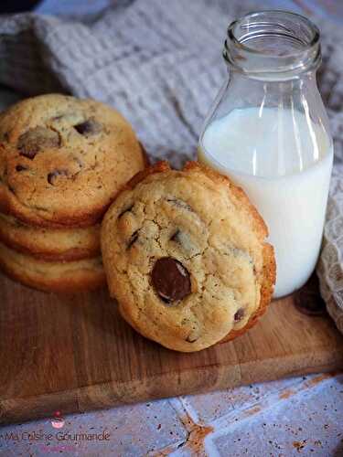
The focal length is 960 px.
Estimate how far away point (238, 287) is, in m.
0.425
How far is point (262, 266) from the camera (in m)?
0.433
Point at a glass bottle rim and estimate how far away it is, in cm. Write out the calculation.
Position in the image: (276, 31)
Opposite edges: (225, 42), (319, 43)
Span in the image = sqrt((319 - 225)**2 + (43 - 42)**2) = 94 px
Physical span ~ 4.2 cm
Depth = focal length * physical span / span in the image = 960 * 4.2 / 94 = 42.9 cm
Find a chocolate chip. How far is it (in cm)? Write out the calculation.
Position in the image: (170, 280)
Opposite edges: (161, 258), (179, 299)
Span in the image = sqrt((179 - 161)**2 + (299 - 258)**2) = 45 px
Physical span ~ 2.0 cm
Depth = focal length * physical span / span in the image = 960 * 2.0 / 45 = 42.7 cm
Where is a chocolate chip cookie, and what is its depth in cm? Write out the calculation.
Position in the image: (187, 258)
Opposite edges: (146, 170), (225, 338)
Span in the image = sqrt((225 - 146)**2 + (338 - 170)**2) = 186 px
Physical span ~ 8.4 cm
Depth = focal length * physical span / span in the image = 960 * 8.4 / 186 = 43.4 cm
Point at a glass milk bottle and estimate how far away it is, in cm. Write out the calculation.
Position in the image: (275, 134)
Opposite edges: (259, 14), (292, 291)
Span in the image = sqrt((292 - 259)**2 + (291 - 14)**2) = 279 px
Physical span ~ 13.0 cm
Depth = focal length * physical span / span in the image = 960 * 13.0 / 279 = 44.7 cm
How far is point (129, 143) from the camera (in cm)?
49.4
